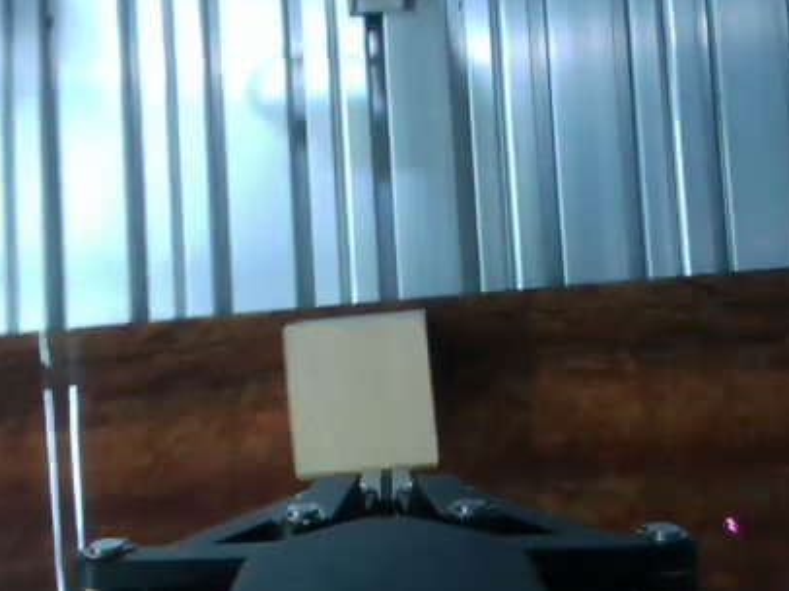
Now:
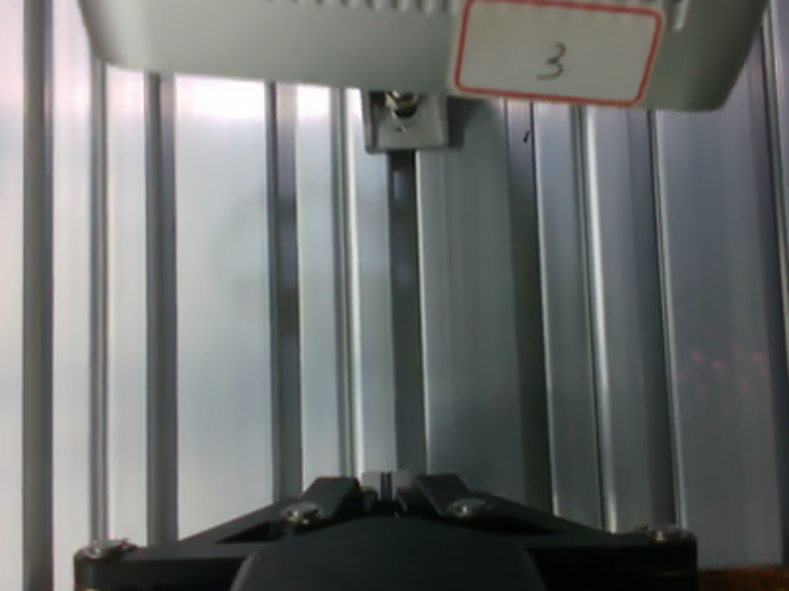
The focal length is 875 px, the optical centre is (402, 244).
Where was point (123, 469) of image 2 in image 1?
[193, 235]
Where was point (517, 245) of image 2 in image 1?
[454, 80]
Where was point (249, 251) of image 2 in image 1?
[272, 88]
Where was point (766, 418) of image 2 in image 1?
[622, 190]
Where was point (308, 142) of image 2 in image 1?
[309, 13]
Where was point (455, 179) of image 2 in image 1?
[411, 36]
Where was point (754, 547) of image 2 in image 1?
[614, 274]
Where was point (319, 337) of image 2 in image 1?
[321, 145]
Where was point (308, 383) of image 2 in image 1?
[314, 176]
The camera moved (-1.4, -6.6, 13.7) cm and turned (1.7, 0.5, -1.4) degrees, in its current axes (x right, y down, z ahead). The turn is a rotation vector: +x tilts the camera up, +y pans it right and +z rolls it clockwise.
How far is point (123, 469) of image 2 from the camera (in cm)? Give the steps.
Match in image 1: (193, 235)
Lens distortion: small
Corrected for the turn = (193, 235) rotated by (-1.7, -0.5, 1.4) degrees = (185, 256)
Parallax in y = 256 − 469 = -213 px
Pixels from centre = 256 − 244 = 12 px
Depth = (focal length × move down − pixels from centre × move ahead) / parallax = (875 × (-6.6) − 12 × 13.7) / (-213) = (-5775 − 164.4) / (-213) = -5939.4 / (-213) = 27.9 cm
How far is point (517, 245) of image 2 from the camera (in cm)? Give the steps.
Match in image 1: (454, 80)
Lens distortion: small
Corrected for the turn = (454, 80) rotated by (-1.7, -0.5, 1.4) degrees = (450, 108)
Parallax in y = 108 − 245 = -137 px
Pixels from centre = 108 − 244 = -136 px
Depth = (focal length × move down − pixels from centre × move ahead) / parallax = (875 × (-6.6) − (-136) × 13.7) / (-137) = (-5775 − (-1863.2)) / (-137) = -3911.8 / (-137) = 28.6 cm
